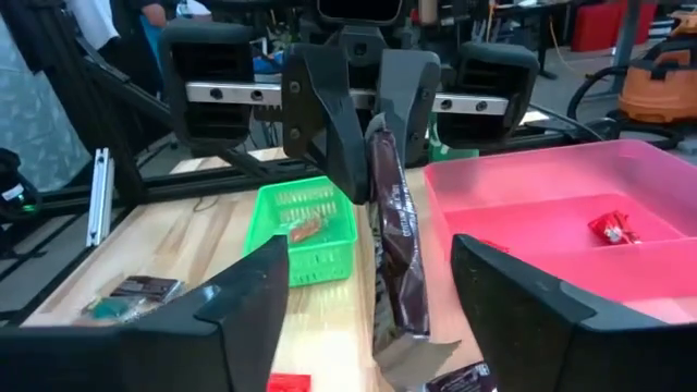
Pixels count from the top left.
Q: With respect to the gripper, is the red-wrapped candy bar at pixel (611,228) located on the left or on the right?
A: Right.
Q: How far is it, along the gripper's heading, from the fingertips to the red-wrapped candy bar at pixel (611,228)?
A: 0.218 meters.
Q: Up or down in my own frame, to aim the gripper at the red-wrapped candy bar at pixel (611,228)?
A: Down.
